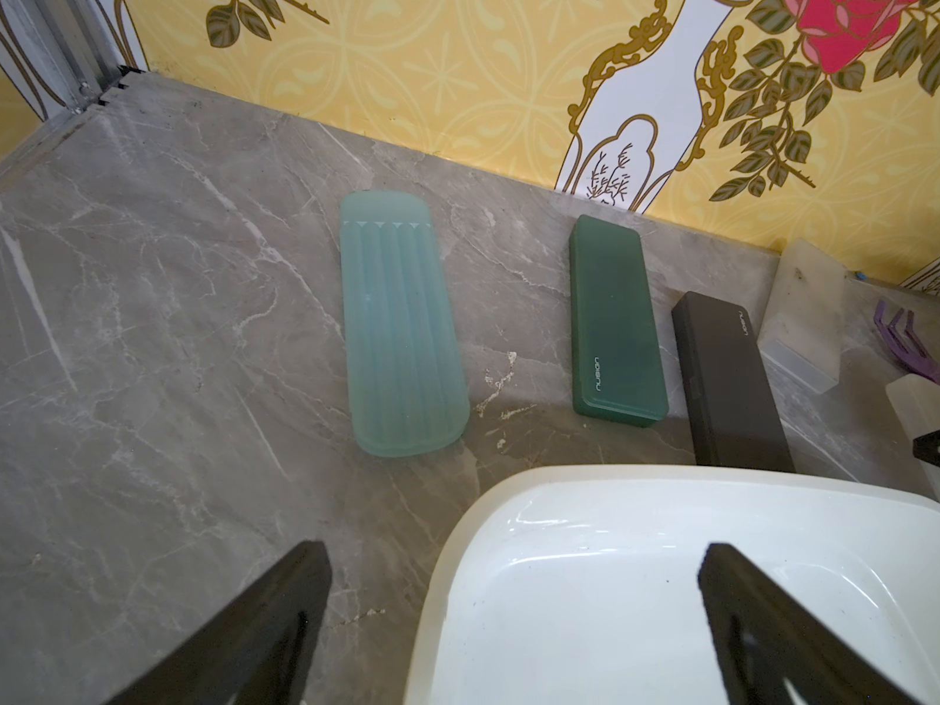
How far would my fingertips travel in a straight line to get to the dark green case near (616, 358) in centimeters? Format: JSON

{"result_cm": 23.6}

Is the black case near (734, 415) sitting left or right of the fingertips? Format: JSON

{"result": "right"}

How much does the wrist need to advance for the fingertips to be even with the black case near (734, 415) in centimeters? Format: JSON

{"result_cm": 19.3}

